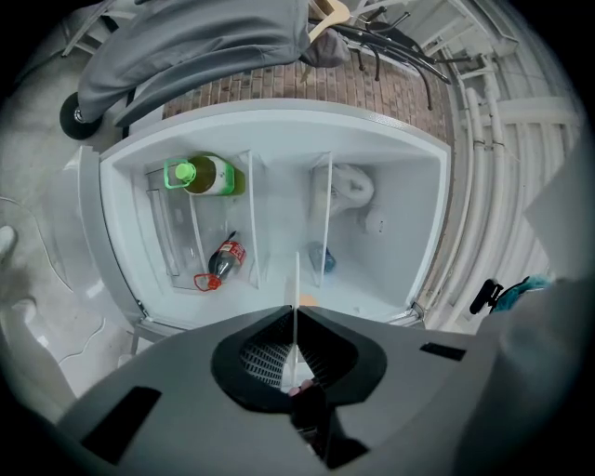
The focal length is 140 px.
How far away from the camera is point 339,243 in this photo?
0.697 meters

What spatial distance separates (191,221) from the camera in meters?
0.359

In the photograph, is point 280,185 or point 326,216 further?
point 280,185

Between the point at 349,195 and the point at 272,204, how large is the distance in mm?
334

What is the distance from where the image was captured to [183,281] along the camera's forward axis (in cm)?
37.6

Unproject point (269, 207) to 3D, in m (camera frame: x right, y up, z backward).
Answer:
(-0.119, 0.137, -0.631)

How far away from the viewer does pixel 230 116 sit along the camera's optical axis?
15.8 cm

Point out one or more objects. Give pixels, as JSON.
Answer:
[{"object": "plate", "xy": [298, 292]}]

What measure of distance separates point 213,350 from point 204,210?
0.583 metres

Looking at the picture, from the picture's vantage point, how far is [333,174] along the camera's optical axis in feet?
1.525

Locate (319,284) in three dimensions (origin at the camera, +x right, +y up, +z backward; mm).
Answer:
(81, -160, -453)

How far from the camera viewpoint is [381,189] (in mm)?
411

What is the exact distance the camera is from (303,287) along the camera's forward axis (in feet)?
1.488

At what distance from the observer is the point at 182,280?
1.231 feet

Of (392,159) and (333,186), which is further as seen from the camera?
(333,186)

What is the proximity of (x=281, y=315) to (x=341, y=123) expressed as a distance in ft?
0.852

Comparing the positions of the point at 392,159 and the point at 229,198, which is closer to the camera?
the point at 392,159

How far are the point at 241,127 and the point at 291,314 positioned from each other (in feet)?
0.873
